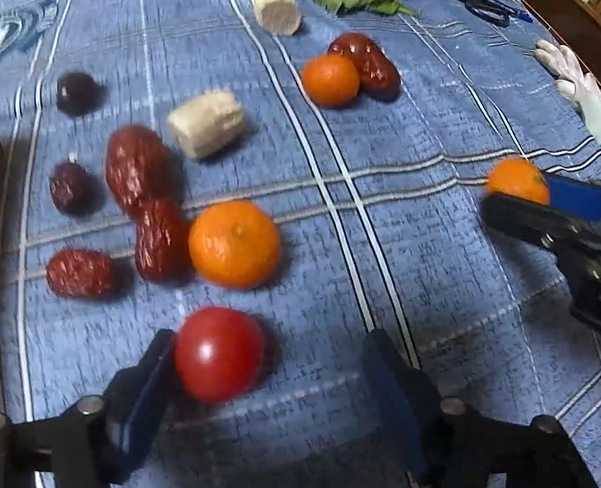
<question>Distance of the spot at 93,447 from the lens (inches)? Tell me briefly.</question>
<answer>2.3 inches.</answer>
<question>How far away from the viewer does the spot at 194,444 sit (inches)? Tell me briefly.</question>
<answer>Roughly 4.1 inches from the viewpoint.</answer>
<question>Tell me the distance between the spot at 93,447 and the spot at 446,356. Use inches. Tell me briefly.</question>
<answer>Somewhere around 5.2 inches.</answer>
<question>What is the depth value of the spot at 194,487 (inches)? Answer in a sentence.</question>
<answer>It's about 3.8 inches away.</answer>
